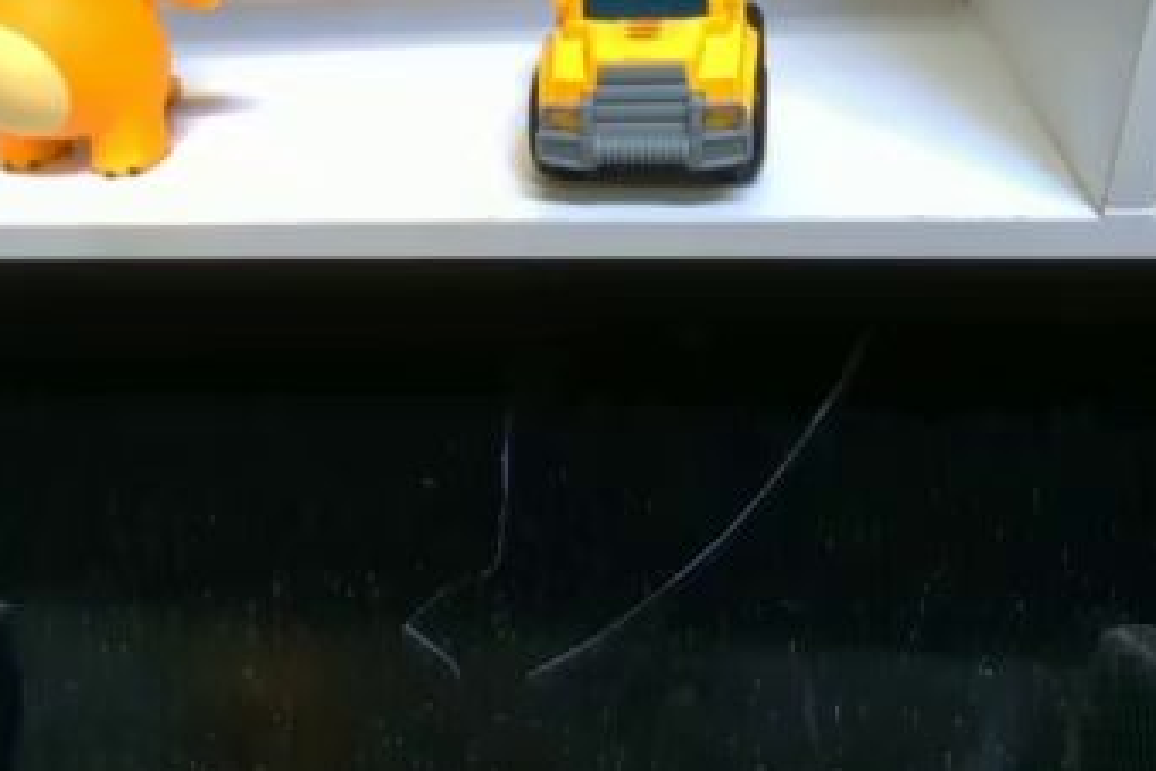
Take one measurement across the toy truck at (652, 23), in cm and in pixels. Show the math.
Real size ≈ 5.5 cm
Edge pixels: (557, 23), (762, 23)
Size in the image = 762 − 557 = 205 px
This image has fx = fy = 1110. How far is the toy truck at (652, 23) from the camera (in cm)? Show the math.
Depth = focal length × real size ÷ size in the image = 1110 × 5.5 ÷ 205 = 29.8 cm
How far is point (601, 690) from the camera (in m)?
0.283
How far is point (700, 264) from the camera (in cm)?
44.7
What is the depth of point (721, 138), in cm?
28.3
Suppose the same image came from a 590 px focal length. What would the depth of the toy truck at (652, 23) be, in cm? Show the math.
Depth = focal length × real size ÷ size in the image = 590 × 5.5 ÷ 205 = 15.8 cm
